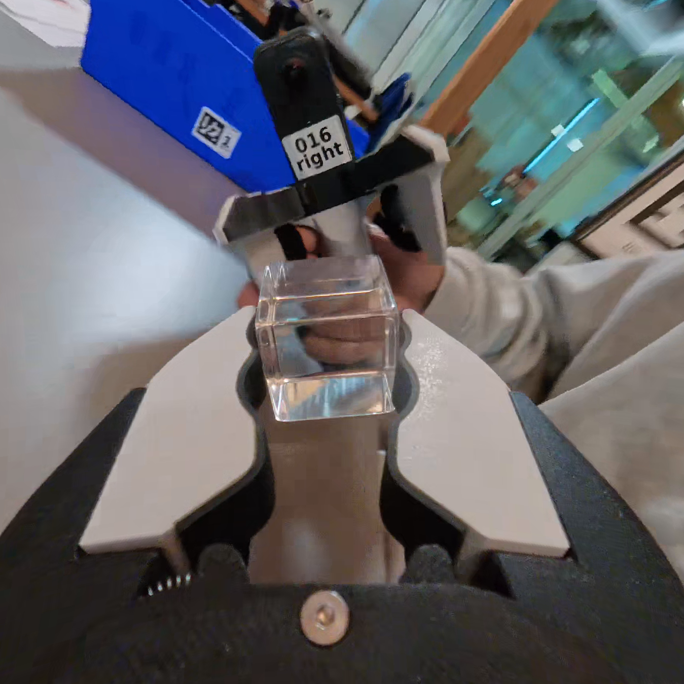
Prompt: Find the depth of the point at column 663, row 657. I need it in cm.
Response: Around 5.1 cm.

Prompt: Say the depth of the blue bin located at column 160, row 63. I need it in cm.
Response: I'd say 36.1 cm.

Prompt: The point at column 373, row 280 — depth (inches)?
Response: It's 4.7 in away.

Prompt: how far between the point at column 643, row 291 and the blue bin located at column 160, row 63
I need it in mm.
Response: Best guess: 454 mm.

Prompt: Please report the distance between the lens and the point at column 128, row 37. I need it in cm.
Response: It's about 35.1 cm away.

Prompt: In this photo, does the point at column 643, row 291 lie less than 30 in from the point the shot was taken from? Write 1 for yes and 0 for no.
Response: 1

